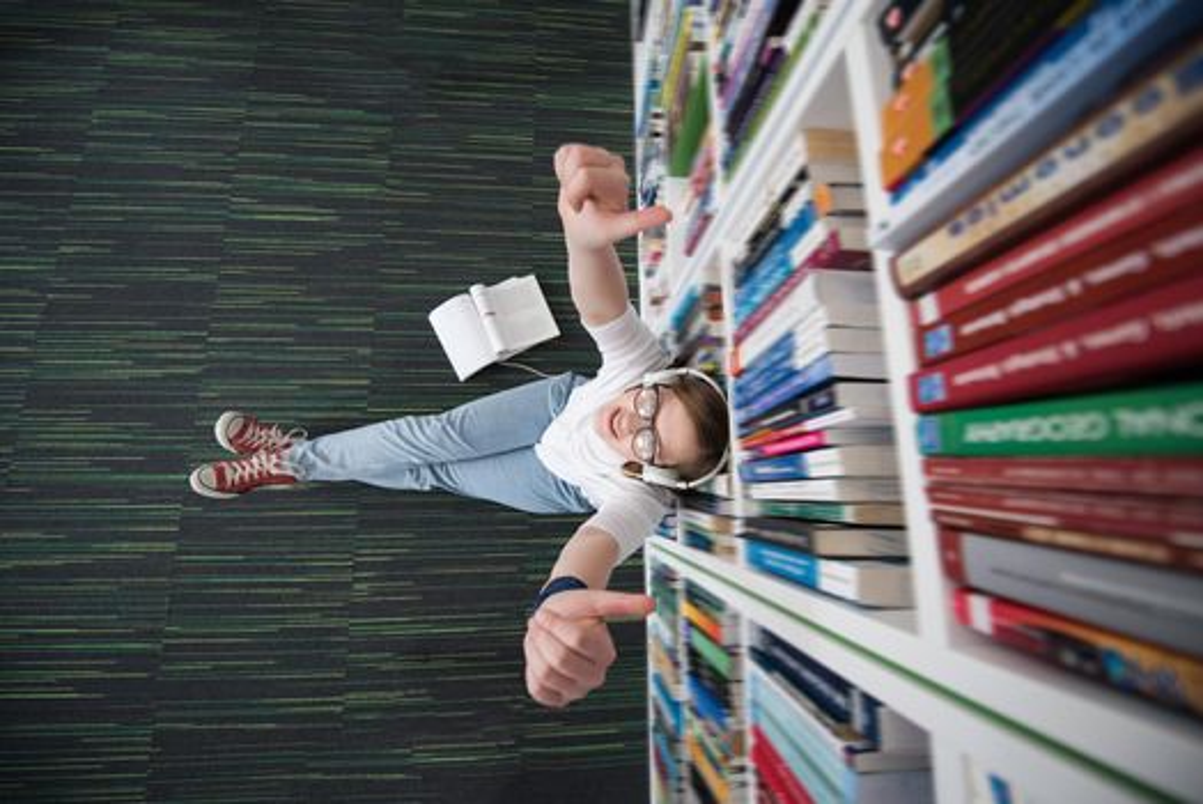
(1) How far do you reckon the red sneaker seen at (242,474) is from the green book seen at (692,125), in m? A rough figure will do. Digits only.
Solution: 1.13
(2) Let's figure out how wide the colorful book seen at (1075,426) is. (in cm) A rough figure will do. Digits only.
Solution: 4
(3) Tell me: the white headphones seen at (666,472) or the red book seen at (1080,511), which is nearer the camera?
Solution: red book
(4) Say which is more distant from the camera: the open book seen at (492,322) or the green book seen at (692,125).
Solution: open book
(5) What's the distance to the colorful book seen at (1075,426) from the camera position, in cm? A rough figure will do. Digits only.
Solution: 49
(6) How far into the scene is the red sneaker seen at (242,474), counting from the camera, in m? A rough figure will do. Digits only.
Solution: 1.44
